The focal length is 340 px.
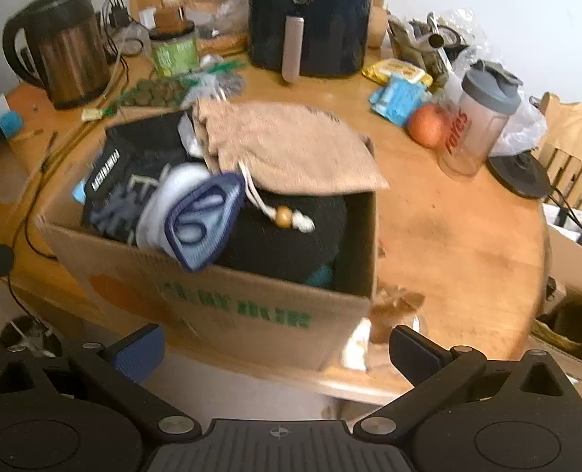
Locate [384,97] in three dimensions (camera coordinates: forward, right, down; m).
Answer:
(0.573, 0.170, -0.250)

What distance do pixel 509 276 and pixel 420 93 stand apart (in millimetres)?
369

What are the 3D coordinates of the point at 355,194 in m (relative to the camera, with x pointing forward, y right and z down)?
(0.259, 0.049, -0.032)

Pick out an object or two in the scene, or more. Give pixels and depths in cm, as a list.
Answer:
- shaker bottle (478,119): 40.0 cm
- orange fruit (425,125): 50.6 cm

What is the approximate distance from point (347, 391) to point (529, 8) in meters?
1.03

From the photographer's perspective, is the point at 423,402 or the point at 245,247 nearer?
the point at 423,402

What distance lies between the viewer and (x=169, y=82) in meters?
0.55

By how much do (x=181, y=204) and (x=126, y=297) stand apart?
141 mm

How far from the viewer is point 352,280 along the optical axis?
0.23 meters

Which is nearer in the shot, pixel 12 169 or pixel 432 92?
pixel 12 169

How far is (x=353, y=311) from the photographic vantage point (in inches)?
7.86

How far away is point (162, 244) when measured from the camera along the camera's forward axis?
0.608 ft

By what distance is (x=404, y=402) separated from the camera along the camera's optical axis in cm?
6.8

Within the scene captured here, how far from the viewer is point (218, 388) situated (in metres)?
0.95

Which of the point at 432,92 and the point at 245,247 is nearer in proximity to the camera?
the point at 245,247

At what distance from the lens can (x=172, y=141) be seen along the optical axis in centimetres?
25.7

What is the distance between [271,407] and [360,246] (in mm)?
859

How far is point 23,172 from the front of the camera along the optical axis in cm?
43.5
